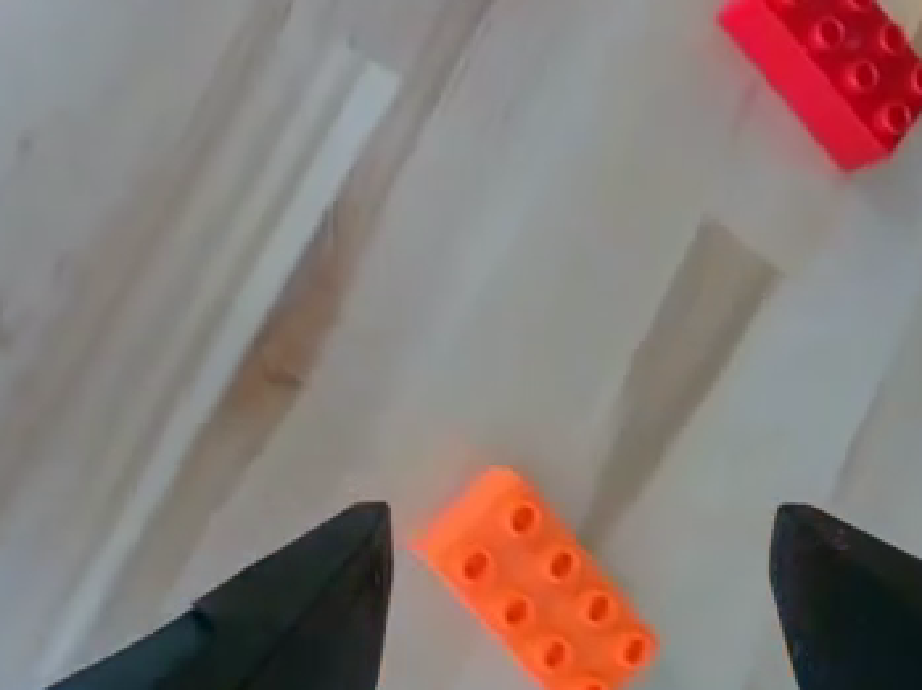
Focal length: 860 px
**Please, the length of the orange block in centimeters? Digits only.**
6.6

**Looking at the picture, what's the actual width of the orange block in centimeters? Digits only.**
3.1

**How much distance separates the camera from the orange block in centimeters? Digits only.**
21.4

